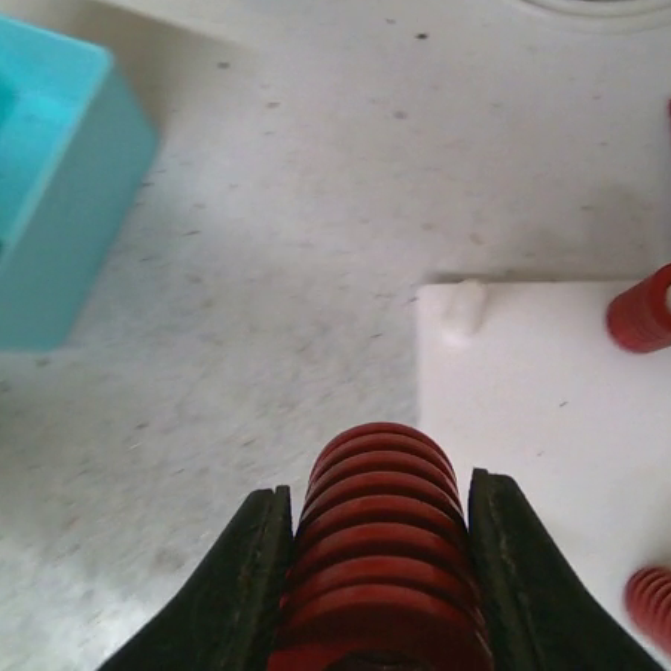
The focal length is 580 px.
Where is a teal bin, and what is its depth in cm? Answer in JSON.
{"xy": [27, 142], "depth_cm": 32.3}
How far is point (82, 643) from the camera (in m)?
0.270
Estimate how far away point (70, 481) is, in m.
0.285
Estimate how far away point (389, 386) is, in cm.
28.3
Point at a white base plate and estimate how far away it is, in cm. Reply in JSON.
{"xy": [536, 402], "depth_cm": 26.3}
